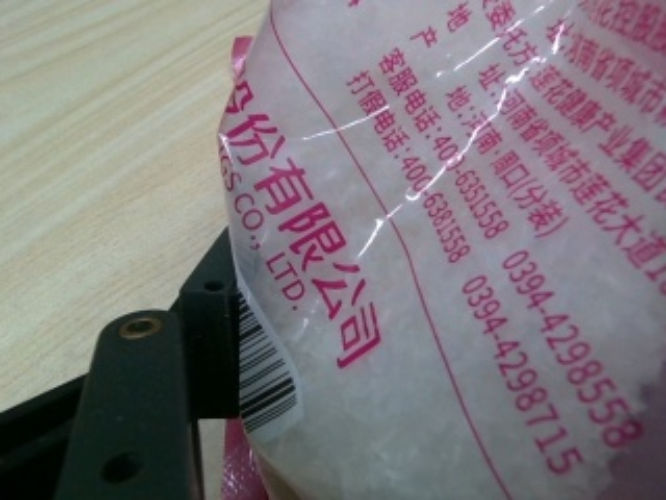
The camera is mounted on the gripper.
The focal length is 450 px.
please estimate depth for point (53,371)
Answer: 10.9 cm
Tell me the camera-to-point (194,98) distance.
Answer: 14.6 cm
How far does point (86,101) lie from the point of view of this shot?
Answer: 14.8 cm
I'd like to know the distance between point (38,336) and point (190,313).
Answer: 6.1 cm
